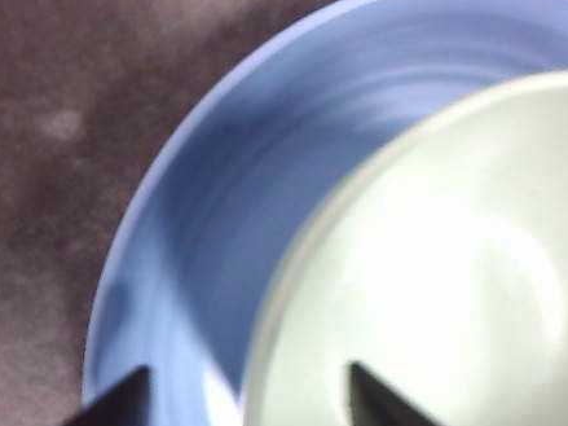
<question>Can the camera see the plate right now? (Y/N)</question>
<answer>Y</answer>
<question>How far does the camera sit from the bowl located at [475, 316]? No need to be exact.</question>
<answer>about 173 millimeters</answer>
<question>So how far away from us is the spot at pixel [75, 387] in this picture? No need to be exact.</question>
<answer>about 156 millimeters</answer>
